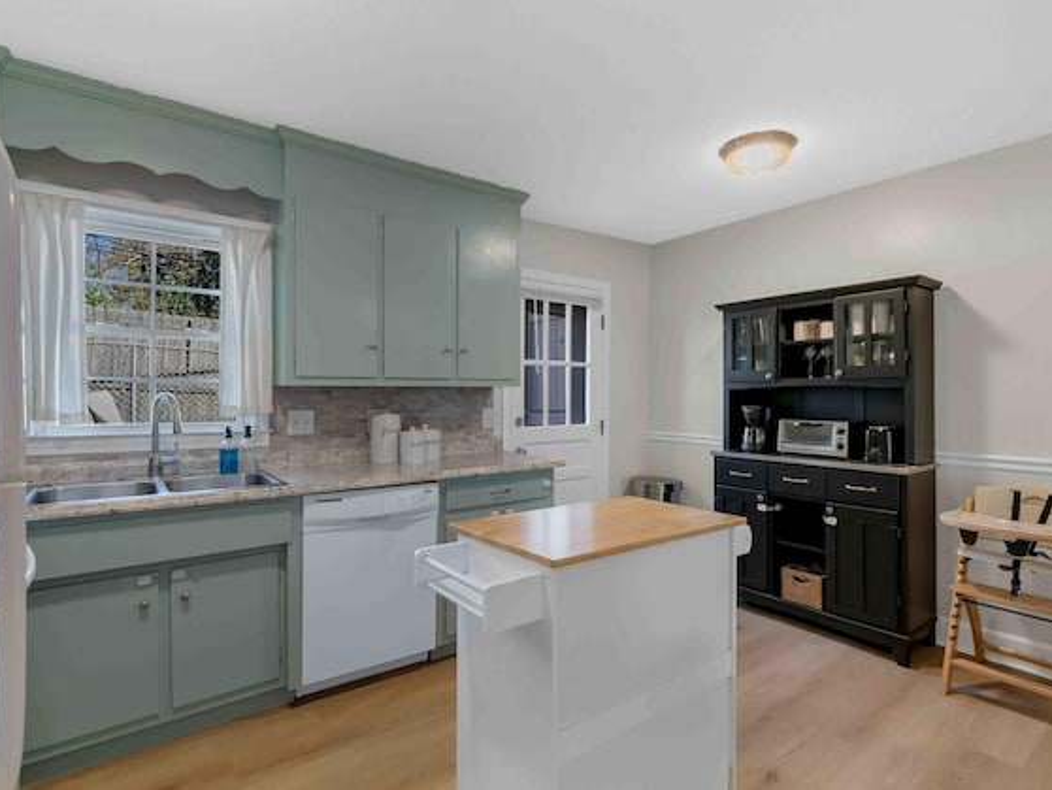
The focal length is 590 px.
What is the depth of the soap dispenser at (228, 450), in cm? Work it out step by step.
Opposite edges: (228, 426), (228, 475)
True size ≈ 22.7 cm
Size in the image = 475 − 426 = 49 px
Distance = focal length × true size / size in the image = 590 × 22.7 / 49 = 273.3 cm
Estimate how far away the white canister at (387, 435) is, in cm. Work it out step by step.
Opposite edges: (384, 411), (384, 464)
True size ≈ 28.3 cm
Size in the image = 464 − 411 = 53 px
Distance = focal length × true size / size in the image = 590 × 28.3 / 53 = 315.0 cm
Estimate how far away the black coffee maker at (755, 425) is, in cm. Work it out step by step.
Opposite edges: (755, 404), (755, 451)
True size ≈ 29.4 cm
Size in the image = 451 − 404 = 47 px
Distance = focal length × true size / size in the image = 590 × 29.4 / 47 = 369.1 cm
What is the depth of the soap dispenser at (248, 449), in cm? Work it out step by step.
Opposite edges: (247, 424), (247, 473)
True size ≈ 24.0 cm
Size in the image = 473 − 424 = 49 px
Distance = focal length × true size / size in the image = 590 × 24.0 / 49 = 289.0 cm
